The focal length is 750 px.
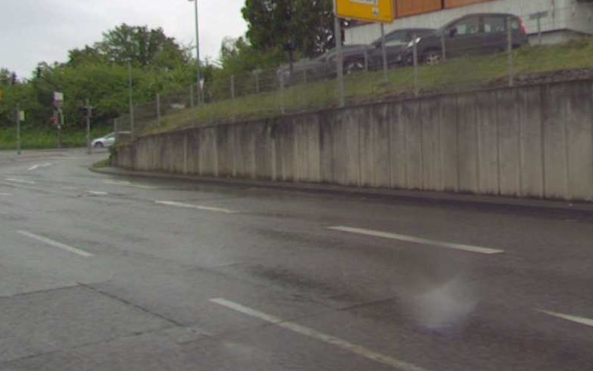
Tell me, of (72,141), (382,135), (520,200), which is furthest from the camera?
(72,141)

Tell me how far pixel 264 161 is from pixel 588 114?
9.91 meters

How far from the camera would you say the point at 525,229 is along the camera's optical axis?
41.6 feet

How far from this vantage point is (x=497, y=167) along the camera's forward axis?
13112 mm

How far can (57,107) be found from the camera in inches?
2901

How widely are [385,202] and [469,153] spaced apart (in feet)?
6.69

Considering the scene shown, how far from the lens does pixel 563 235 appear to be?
11.9 meters

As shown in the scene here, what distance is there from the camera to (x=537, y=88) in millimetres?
12245

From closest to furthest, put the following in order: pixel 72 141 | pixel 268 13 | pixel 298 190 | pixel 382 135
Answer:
pixel 382 135 < pixel 298 190 < pixel 268 13 < pixel 72 141

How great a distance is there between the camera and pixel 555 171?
12.0 m

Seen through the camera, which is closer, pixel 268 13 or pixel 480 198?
pixel 480 198

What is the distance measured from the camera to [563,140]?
11.9 metres

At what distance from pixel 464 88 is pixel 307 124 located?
15.6 feet

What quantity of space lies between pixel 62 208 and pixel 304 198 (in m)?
4.88

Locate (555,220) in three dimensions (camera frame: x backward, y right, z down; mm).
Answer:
(-11700, 4149, 581)

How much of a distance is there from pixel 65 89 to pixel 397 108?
2897 inches

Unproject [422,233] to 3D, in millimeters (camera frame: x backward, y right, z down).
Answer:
(-14819, 2497, 930)

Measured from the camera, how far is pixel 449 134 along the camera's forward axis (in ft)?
46.2

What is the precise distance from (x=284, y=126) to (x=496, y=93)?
7005 millimetres

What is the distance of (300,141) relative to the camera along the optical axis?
18.3m

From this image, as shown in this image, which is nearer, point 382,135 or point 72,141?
point 382,135

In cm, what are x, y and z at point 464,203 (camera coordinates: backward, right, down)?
(-1312, 299, 33)

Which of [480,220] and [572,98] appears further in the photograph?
[480,220]
